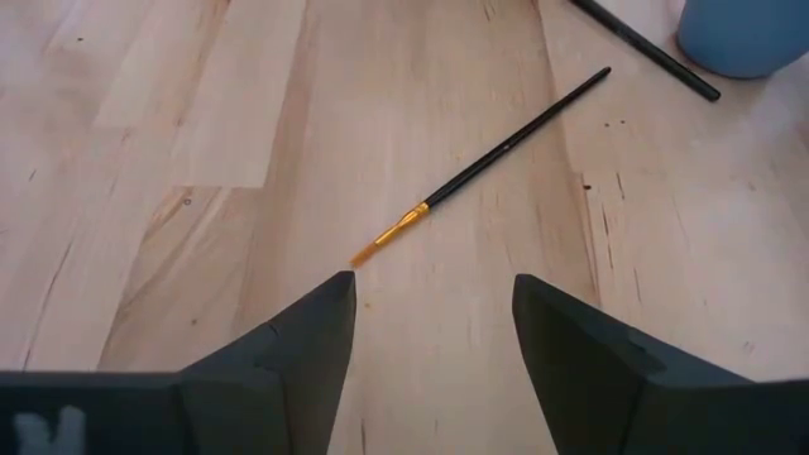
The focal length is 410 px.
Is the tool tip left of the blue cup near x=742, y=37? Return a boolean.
True

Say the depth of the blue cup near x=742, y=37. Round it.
20cm

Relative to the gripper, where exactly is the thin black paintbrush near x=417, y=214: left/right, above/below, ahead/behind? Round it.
Left by 0cm / up by 0cm / forward by 7cm

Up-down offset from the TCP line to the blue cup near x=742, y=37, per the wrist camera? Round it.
Up by 7cm

